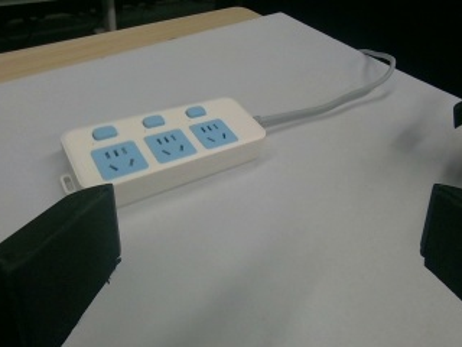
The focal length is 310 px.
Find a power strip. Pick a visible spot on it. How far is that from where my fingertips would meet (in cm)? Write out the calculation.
Where the fingertips would meet: at (267, 194), depth ≈ 11.4 cm
Power strip: at (147, 152), depth ≈ 24.9 cm
Forward = object depth - fingertip depth = 24.9 - 11.4 = 13.5 cm
Right of the fingertips ≈ -8.4 cm
Down from the fingertips ≈ -2.4 cm
Straight-line distance = sqrt(forward^2 + right^2 + down^2) = sqrt(13.5^2 + (-8.4)^2 + (-2.4)^2) = 16.1 cm
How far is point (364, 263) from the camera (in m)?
0.25
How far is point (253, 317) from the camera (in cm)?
20.6
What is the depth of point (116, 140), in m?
0.25
